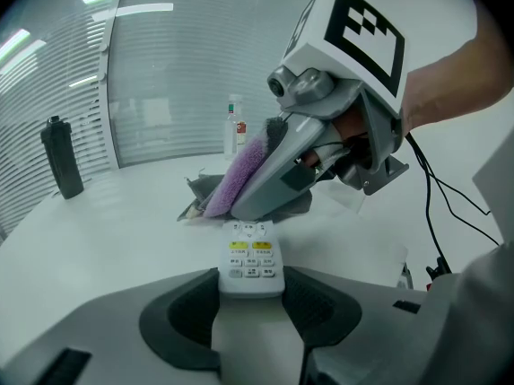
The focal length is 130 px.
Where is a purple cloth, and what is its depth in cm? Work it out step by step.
Position in the image: (249, 160)
Opposite edges: (209, 216), (265, 135)
Apparent size = √((265 − 209)² + (216 − 135)²) = 98 px
Real size ≈ 7.9 cm
Distance from the camera = focal length × real size ÷ apparent size = 130 × 7.9 ÷ 98 = 10.5 cm
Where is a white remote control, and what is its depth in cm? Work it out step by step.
Position in the image: (251, 260)
Opposite edges: (220, 258), (281, 258)
Apparent size = 281 − 220 = 61 px
Real size ≈ 4.5 cm
Distance from the camera = focal length × real size ÷ apparent size = 130 × 4.5 ÷ 61 = 9.6 cm
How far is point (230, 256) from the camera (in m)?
0.096
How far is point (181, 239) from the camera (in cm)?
13.4
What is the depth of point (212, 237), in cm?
14.1
